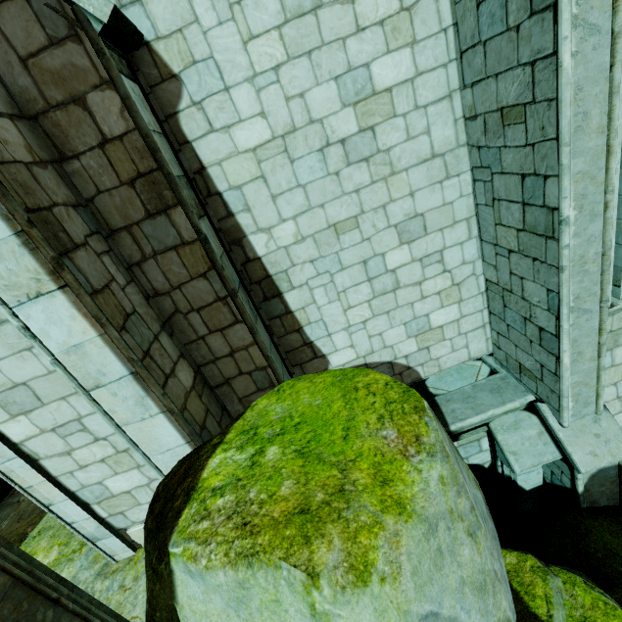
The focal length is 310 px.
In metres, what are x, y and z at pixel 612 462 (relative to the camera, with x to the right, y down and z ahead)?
(4.17, 2.09, 4.33)

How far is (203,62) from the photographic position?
3.57 meters

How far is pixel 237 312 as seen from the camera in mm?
4155

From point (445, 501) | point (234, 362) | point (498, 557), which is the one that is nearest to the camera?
point (445, 501)

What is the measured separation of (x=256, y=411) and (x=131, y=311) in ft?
6.07

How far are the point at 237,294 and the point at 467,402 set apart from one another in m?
4.20

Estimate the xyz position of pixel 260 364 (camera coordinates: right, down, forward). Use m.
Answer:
(-0.74, 0.78, 4.53)

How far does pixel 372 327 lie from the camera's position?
5.32 m

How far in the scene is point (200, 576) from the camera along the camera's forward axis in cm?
157

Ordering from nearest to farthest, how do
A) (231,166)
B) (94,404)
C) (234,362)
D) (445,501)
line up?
1. (445,501)
2. (94,404)
3. (231,166)
4. (234,362)

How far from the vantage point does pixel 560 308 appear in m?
3.70

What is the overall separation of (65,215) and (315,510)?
3.35m

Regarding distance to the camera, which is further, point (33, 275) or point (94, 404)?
point (94, 404)

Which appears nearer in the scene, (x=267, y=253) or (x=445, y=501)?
(x=445, y=501)

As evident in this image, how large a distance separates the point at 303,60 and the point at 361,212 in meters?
1.91

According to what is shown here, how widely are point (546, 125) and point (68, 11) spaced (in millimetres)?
4460

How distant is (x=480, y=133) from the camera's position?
12.7 ft

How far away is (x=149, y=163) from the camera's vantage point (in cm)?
332

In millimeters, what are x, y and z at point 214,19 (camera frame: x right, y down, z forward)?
(-1060, -3192, 3428)

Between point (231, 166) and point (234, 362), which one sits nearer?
point (231, 166)

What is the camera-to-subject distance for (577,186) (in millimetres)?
3105

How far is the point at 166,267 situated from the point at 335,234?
2.33 m

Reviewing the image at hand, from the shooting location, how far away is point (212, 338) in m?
4.26
